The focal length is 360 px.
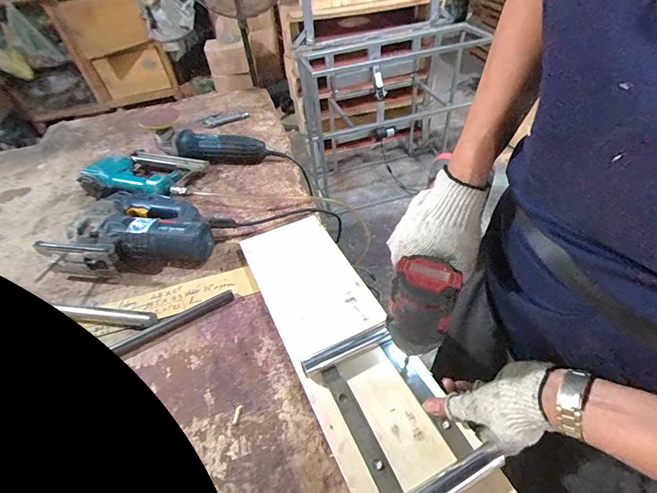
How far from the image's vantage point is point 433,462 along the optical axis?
1.200 ft

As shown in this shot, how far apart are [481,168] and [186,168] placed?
63.7 cm

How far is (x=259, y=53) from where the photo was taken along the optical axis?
2.319 m

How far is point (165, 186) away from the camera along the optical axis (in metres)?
0.714

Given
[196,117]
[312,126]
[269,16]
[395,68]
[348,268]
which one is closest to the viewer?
[348,268]

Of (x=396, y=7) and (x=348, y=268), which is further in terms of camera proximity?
(x=396, y=7)

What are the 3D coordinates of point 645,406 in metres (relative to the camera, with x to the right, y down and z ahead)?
(0.250, 0.126, 0.281)

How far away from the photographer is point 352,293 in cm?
53.1

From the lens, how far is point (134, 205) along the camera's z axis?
26.38 inches

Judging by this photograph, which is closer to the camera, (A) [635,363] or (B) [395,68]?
(A) [635,363]

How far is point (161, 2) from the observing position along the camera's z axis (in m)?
2.055

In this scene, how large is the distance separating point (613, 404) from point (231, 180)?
71.3 centimetres

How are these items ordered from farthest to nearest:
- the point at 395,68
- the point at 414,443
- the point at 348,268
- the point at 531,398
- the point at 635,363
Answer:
the point at 395,68 → the point at 348,268 → the point at 414,443 → the point at 531,398 → the point at 635,363

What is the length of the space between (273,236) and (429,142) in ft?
5.307

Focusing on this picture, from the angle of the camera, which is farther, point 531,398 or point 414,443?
point 414,443

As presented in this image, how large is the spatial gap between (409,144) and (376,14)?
65.4 cm

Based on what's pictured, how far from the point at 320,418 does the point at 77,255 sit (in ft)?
1.516

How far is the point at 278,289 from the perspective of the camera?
55.5 centimetres

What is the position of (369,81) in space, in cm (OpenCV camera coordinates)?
(19.9, -79.3, 170.6)

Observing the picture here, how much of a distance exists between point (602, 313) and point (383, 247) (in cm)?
124.8

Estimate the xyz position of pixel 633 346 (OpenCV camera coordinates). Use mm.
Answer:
(244, 80, 284)

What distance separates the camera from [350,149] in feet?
6.647

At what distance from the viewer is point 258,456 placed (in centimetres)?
40.1
